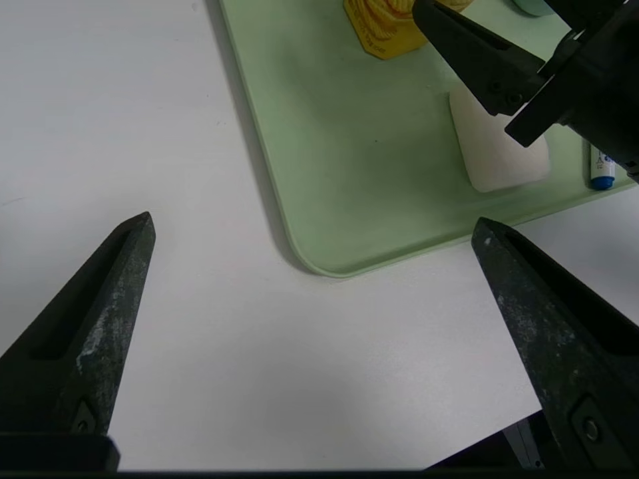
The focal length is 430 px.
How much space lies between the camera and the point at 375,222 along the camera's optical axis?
304 millimetres

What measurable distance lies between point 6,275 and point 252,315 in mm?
139

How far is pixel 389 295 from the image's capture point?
303 millimetres

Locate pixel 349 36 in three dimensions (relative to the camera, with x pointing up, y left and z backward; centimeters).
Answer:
(14.9, -2.1, -31.8)

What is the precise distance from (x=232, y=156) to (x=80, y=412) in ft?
0.721

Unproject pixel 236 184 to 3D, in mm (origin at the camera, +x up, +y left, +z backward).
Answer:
(35, 54, -272)

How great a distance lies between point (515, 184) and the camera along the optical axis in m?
0.328

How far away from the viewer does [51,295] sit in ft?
0.732

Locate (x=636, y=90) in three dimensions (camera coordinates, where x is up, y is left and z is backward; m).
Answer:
(0.068, -0.144, -0.210)

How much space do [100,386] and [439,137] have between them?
307 millimetres

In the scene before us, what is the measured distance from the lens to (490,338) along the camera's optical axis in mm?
331

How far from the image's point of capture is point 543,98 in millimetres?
211

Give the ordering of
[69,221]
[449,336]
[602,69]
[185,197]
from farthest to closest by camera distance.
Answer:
[449,336] > [185,197] > [69,221] > [602,69]

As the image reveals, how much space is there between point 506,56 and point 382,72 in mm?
129

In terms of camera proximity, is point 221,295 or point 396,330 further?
point 396,330

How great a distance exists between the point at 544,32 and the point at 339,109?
224 mm

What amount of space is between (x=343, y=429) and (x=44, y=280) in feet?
0.662

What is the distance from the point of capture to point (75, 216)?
0.764 ft

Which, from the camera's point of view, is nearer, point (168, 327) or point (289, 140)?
point (168, 327)

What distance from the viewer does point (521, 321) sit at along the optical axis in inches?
4.13

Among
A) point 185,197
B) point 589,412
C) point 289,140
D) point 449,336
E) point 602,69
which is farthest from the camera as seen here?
point 449,336

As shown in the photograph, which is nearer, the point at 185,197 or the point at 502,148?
the point at 185,197

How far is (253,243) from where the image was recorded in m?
0.271
